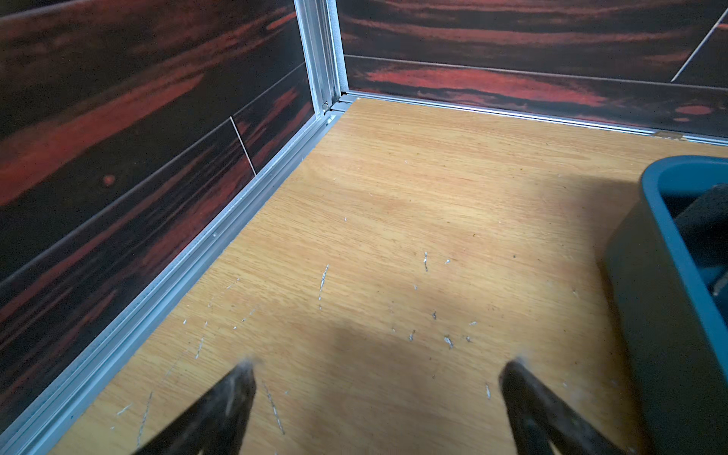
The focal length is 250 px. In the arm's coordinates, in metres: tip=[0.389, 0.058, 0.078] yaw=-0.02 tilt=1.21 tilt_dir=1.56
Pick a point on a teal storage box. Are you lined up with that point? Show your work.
Teal storage box: pixel (671, 318)
Going straight down, the gripper lands at: (374, 410)
Gap right in the picture ≈ 0.156 m
Gap up in the picture ≈ 0.030 m
Picture right, in the arm's axes = (cos(yaw), sin(yaw)) = (cos(-0.02), sin(-0.02)) = (1.000, -0.020)
Picture up, in the arm's axes = (-sin(yaw), cos(yaw)) = (0.020, 1.000)
Move = gap right · picture right + gap up · picture up = 0.156 · (1.000, -0.020) + 0.030 · (0.020, 1.000) = (0.157, 0.027) m
New position = tip + move = (0.389, 0.058) + (0.157, 0.027) = (0.546, 0.085) m
Length of the move = √(0.157² + 0.027²) = 0.159 m
Lined up (within 0.02 m)? 0.159 ≥ 0.02, so no
